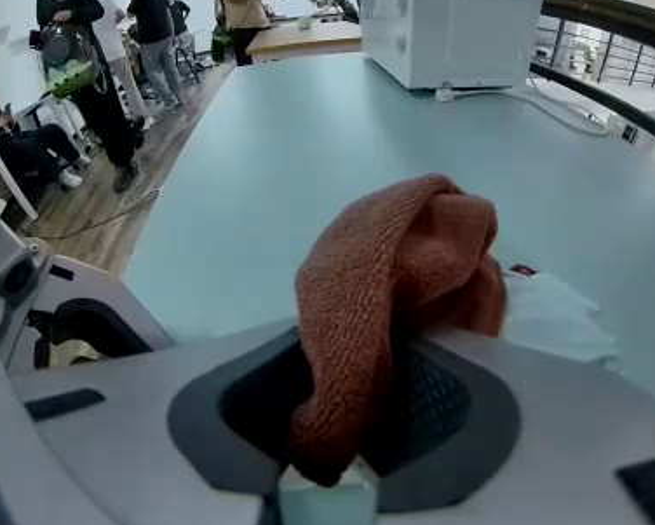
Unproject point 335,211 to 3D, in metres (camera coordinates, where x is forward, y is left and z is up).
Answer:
(0.267, -0.008, 0.051)

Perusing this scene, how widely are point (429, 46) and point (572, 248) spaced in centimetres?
41.4

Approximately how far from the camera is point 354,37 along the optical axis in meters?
1.003

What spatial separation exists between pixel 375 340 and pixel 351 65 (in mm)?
797

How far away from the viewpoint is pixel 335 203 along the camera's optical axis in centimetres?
27.5

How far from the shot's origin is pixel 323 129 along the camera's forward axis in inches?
14.90

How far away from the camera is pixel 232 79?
63.6 cm

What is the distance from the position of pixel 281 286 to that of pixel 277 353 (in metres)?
0.136

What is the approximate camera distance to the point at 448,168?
29.1 centimetres

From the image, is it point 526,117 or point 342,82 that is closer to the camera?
point 526,117

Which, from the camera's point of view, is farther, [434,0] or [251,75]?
[251,75]

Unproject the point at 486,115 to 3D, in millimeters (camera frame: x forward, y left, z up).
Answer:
(368, -283, 247)

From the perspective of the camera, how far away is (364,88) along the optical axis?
1.594ft

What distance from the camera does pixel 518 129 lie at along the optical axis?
0.335 metres

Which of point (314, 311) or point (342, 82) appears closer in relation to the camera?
point (314, 311)

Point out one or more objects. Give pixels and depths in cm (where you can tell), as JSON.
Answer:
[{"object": "white box-like appliance", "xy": [450, 23], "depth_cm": 31.4}, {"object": "red-brown knitted cloth", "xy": [389, 295]}]

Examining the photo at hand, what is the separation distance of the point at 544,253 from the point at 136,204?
7.258ft

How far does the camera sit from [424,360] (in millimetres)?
81
